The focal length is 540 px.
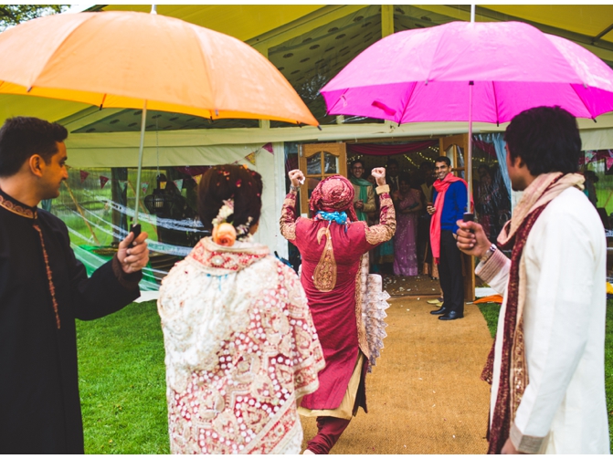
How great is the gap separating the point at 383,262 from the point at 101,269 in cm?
799

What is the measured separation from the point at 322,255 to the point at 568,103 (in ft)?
5.61

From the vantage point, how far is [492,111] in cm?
327

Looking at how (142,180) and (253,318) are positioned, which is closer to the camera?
(253,318)

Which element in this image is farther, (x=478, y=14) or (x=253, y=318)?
(x=478, y=14)

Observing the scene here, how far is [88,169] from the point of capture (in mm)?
8085

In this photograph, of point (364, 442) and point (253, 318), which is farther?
point (364, 442)

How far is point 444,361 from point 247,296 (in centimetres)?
392

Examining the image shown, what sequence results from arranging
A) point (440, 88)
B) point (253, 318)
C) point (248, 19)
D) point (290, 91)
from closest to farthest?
1. point (253, 318)
2. point (290, 91)
3. point (440, 88)
4. point (248, 19)

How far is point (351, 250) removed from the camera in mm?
3568

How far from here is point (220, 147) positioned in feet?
26.2

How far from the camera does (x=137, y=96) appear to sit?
179 centimetres

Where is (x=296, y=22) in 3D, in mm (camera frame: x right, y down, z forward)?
(-142, -2934, 7670)

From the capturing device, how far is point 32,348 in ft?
7.08

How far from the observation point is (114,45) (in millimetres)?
1920

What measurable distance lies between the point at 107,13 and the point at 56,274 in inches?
42.8

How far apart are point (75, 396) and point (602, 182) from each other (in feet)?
25.5

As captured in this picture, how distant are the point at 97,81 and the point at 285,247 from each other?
20.5 ft

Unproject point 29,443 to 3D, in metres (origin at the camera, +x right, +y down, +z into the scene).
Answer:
(-1.10, 0.85, 2.16)

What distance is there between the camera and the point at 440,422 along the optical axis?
13.1ft

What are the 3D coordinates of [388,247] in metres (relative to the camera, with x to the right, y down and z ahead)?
(1.51, 0.34, 9.96)

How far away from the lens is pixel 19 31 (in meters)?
2.12

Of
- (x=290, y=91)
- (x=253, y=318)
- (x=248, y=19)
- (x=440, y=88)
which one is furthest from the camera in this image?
(x=248, y=19)
